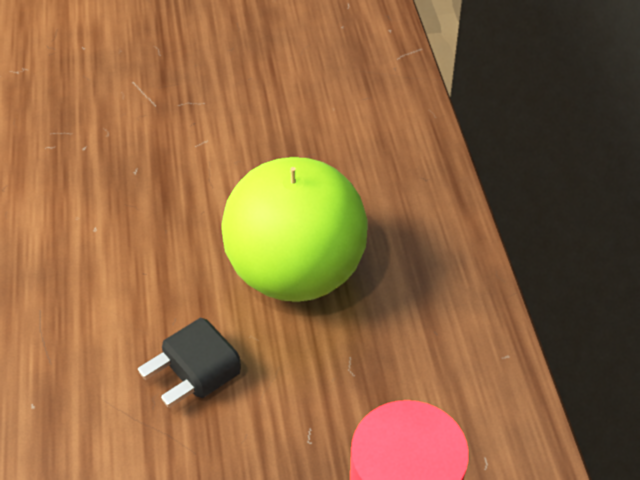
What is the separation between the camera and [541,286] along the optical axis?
1.545 metres

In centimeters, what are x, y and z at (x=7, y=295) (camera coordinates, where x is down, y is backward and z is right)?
(3.2, -59.6, -17.8)

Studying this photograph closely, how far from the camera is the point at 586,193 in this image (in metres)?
1.315

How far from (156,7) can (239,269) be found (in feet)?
0.949

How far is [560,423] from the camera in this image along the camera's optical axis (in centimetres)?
54.0

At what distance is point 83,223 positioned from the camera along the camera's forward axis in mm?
632

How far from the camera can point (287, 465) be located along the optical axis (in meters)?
0.525

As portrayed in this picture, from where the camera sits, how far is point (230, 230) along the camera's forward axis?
0.558m

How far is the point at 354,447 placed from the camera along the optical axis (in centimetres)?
27.1

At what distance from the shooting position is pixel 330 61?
73.0 cm

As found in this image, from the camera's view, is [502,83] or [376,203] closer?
[376,203]

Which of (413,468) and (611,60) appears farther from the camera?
(611,60)

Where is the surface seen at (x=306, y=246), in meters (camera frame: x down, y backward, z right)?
(0.003, -0.541, -0.007)

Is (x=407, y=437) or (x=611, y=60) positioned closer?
(x=407, y=437)

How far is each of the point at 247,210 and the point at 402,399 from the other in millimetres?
128

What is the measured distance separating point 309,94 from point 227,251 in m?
0.179

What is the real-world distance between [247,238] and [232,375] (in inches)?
2.85
